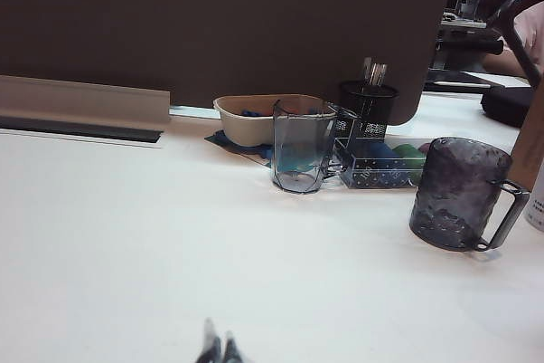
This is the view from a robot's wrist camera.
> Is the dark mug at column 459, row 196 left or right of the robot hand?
Looks like right.
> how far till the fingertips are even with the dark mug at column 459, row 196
About 27.8 centimeters, forward only.
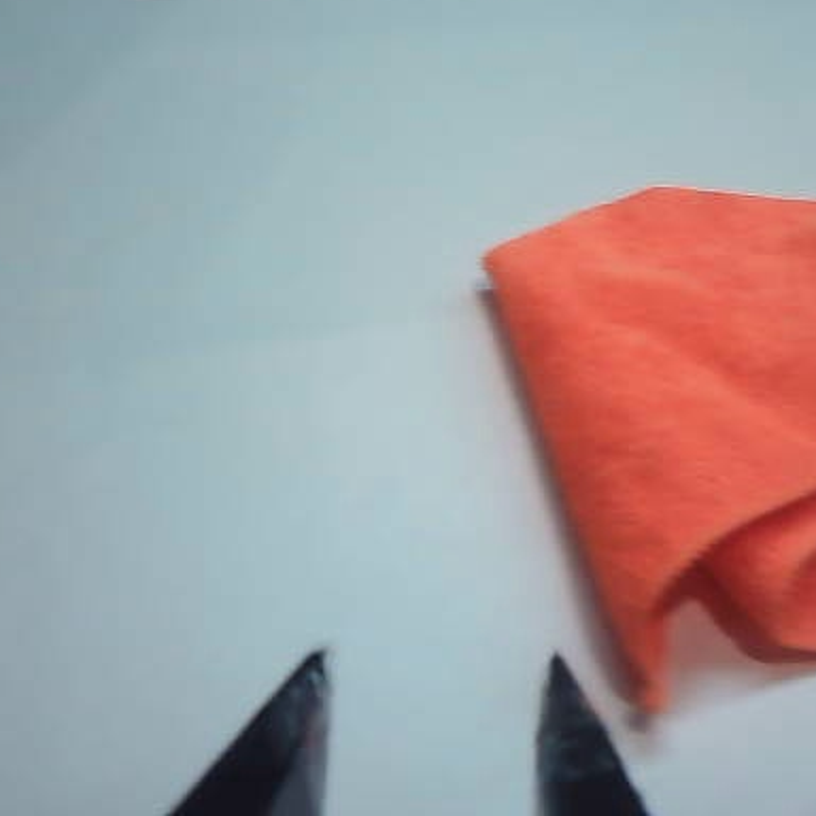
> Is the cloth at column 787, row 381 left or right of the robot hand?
Looks like right.
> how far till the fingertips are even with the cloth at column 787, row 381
About 17.8 centimeters, forward only.
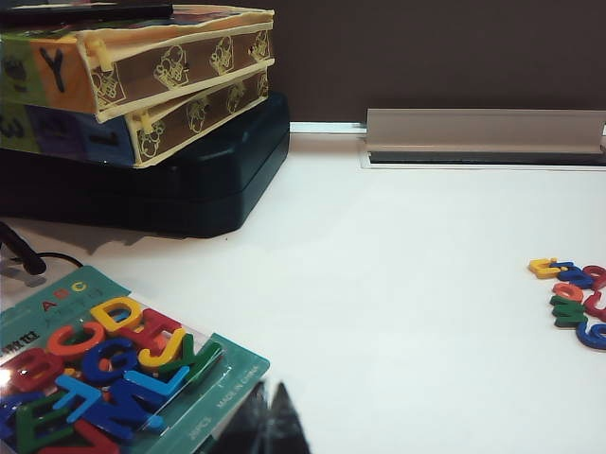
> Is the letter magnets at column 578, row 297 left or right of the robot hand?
Looks like right.
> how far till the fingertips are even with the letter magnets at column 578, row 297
About 21.7 centimeters, forward only.
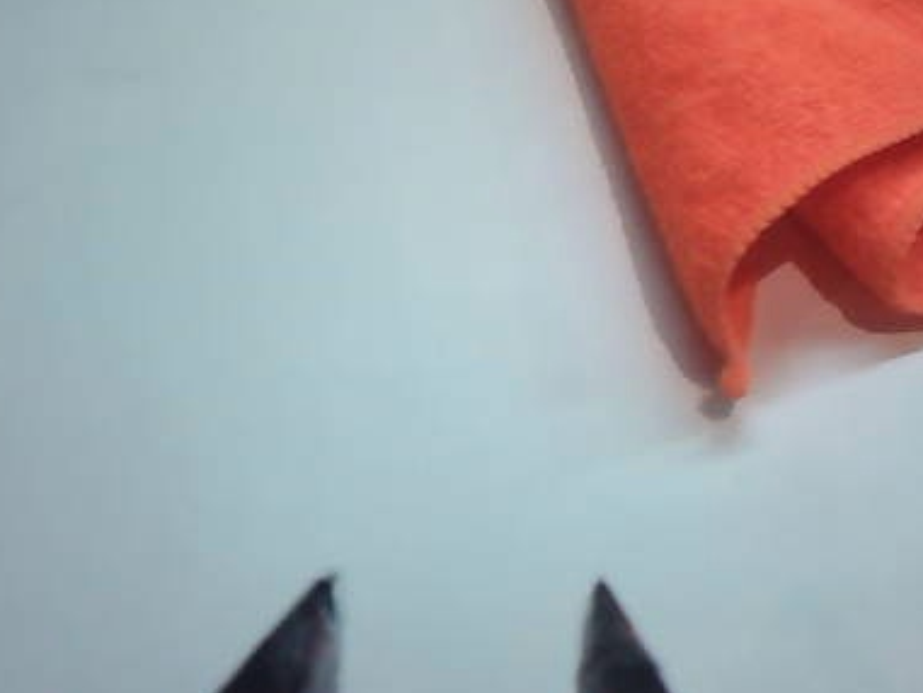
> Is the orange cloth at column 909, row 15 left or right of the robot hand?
Looks like right.
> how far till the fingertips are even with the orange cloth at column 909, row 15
About 17.0 centimeters, forward only.
